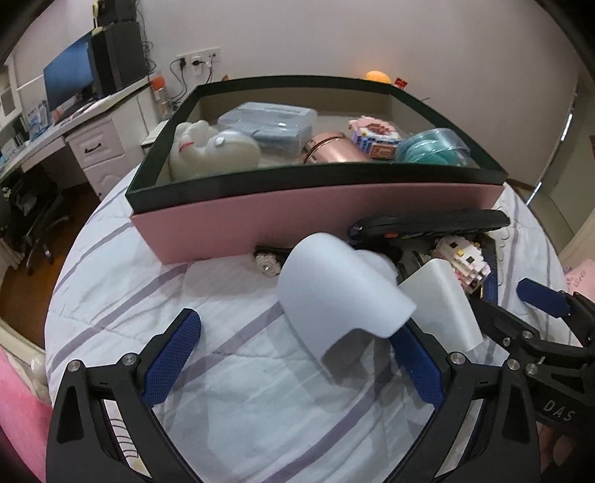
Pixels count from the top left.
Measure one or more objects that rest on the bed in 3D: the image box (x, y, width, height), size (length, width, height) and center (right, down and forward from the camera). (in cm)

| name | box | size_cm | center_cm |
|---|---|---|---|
| white curved plastic object | [277, 233, 138, 128] | [4.9, 3.7, 4.5] | [1.6, 2.8, 9.6] |

